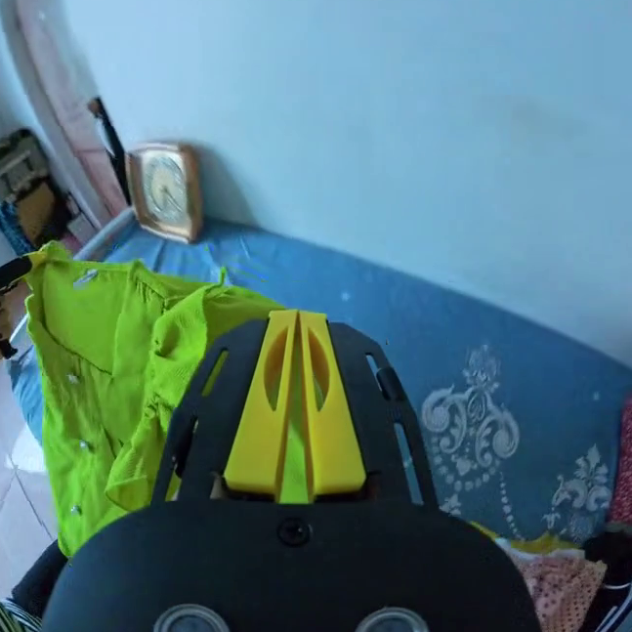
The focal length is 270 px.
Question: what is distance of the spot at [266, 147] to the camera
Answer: The camera is 58.7 centimeters from the spot at [266, 147].

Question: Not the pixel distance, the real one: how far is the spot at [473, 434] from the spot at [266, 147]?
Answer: Best guess: 77.3 centimeters.

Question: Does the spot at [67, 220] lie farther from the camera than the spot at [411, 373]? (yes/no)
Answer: yes

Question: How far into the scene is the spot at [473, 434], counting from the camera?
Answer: Its depth is about 45.4 centimeters.

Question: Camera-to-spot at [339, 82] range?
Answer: Roughly 40.2 centimeters.

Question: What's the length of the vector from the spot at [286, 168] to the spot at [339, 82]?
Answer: Straight line: 25.2 centimeters.

